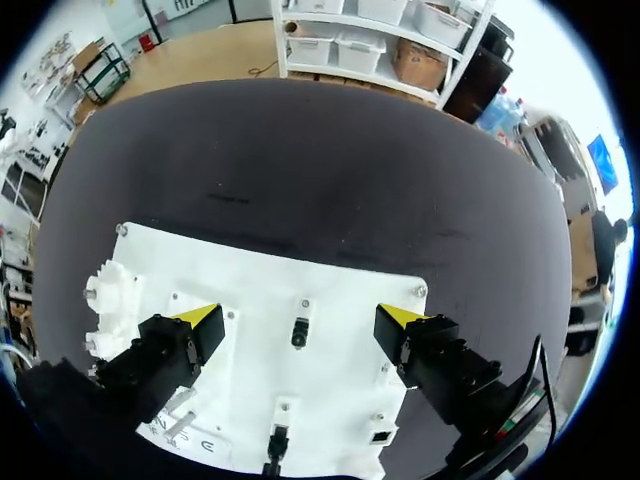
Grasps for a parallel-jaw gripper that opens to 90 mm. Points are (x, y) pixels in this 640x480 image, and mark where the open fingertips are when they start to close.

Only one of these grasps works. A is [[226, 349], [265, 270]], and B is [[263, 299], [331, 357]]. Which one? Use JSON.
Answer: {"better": "B", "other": "misses"}

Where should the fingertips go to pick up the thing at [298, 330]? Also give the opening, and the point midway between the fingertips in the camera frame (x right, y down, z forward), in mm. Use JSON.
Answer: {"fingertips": [[279, 323], [324, 327]], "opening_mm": 30, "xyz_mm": [-4, 60, 128]}

